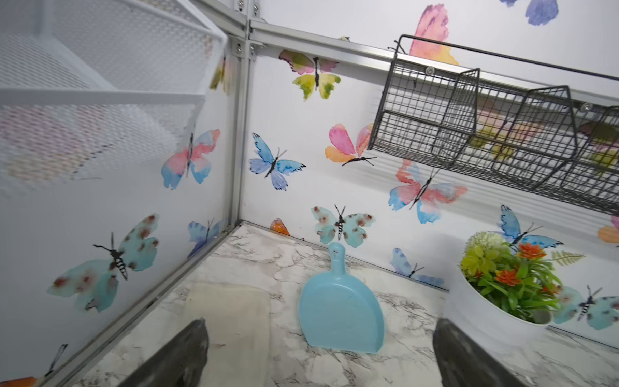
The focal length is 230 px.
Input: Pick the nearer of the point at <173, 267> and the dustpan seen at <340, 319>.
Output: the dustpan seen at <340, 319>
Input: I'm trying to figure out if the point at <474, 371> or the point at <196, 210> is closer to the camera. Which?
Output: the point at <474, 371>
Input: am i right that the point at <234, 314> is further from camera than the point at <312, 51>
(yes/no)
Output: no
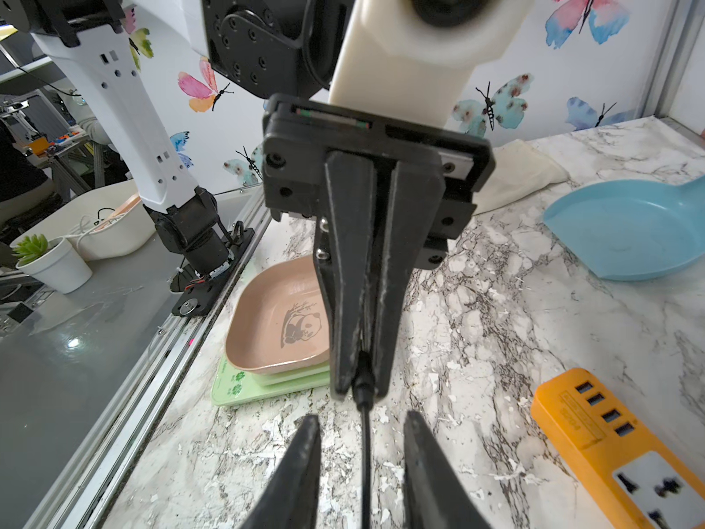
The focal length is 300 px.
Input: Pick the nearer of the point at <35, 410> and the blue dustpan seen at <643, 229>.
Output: the blue dustpan seen at <643, 229>
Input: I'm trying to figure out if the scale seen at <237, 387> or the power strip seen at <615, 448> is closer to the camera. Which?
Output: the power strip
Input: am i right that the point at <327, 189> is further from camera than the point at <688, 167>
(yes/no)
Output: no
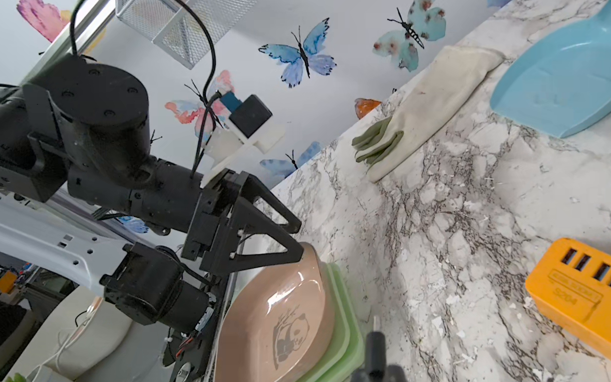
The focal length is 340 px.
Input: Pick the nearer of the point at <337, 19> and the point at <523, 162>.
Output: the point at <523, 162>
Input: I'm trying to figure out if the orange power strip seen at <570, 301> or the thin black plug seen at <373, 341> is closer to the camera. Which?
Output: the thin black plug
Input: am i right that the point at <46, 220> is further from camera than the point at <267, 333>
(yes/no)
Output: yes
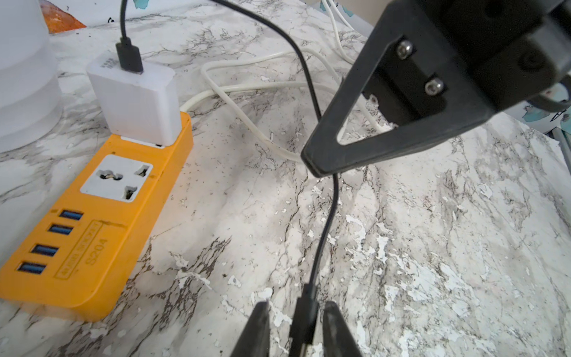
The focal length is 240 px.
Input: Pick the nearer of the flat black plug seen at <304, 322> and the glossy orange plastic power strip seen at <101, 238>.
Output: the flat black plug
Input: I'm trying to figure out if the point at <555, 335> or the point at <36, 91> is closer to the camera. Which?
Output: the point at <36, 91>
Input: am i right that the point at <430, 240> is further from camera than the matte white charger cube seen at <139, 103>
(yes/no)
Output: yes
